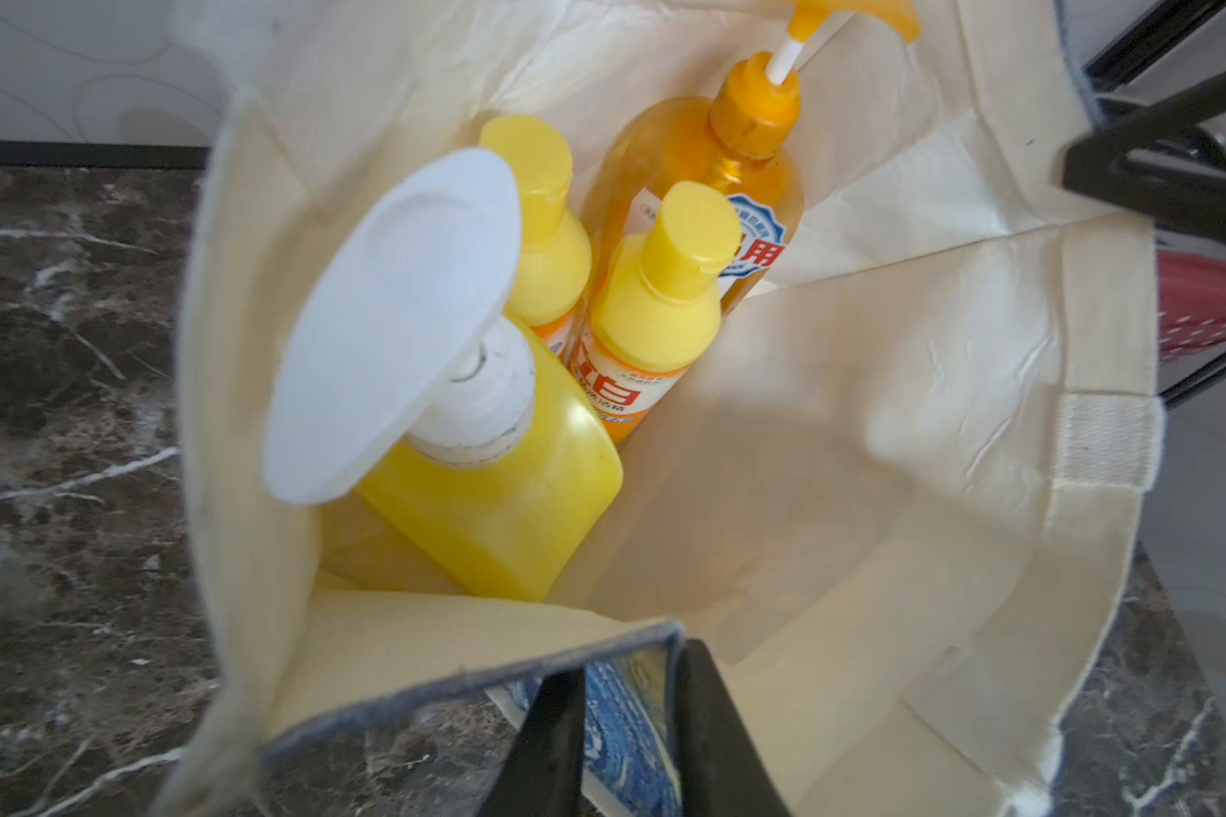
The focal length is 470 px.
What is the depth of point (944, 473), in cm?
23.6
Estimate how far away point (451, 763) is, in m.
0.287
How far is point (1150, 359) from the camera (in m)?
0.176
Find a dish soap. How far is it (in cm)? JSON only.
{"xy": [499, 502], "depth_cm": 13.3}
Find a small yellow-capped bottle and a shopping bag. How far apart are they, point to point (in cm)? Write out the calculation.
Small yellow-capped bottle: at (654, 323), depth ≈ 16.8 cm
Shopping bag: at (902, 391), depth ≈ 24.4 cm
Offset in the image plane ≈ 13.4 cm
Depth offset = 24.4 - 16.8 = 7.6 cm
Distance = √(offset in the image plane² + depth offset²) = √(13.4² + 7.6²) = 15.4 cm
